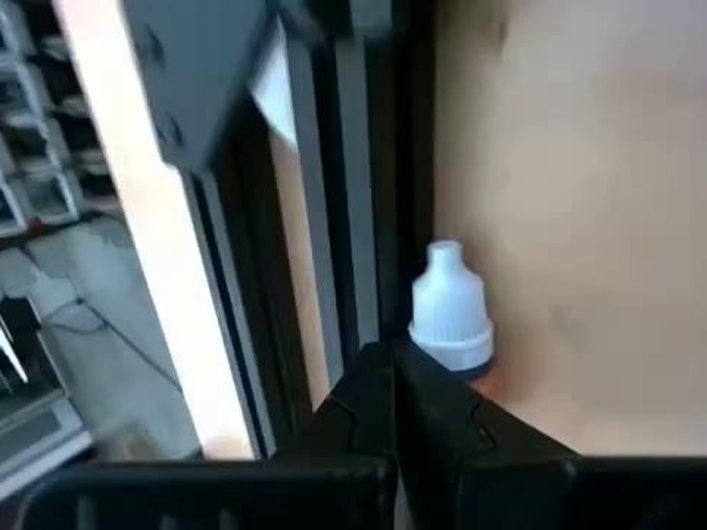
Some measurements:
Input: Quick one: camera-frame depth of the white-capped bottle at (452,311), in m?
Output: 0.098m
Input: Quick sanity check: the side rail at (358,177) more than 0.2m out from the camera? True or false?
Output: False
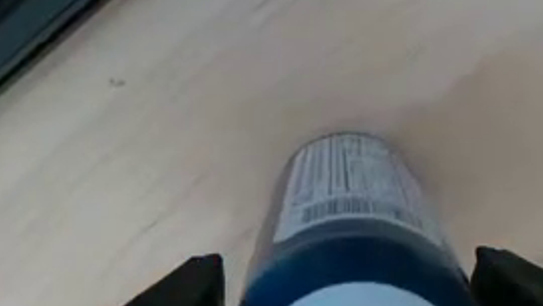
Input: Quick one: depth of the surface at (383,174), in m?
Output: 0.119m
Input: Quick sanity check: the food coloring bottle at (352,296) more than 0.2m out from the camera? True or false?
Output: False
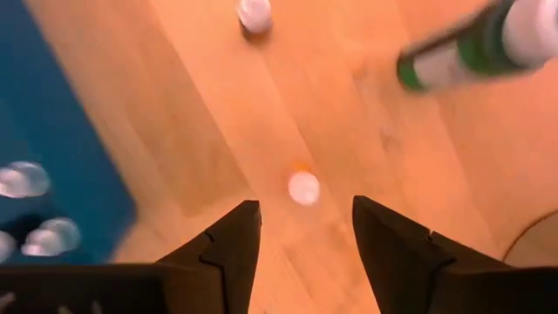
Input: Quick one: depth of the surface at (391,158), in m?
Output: 0.191m
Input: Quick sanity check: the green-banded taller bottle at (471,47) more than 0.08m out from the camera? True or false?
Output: True
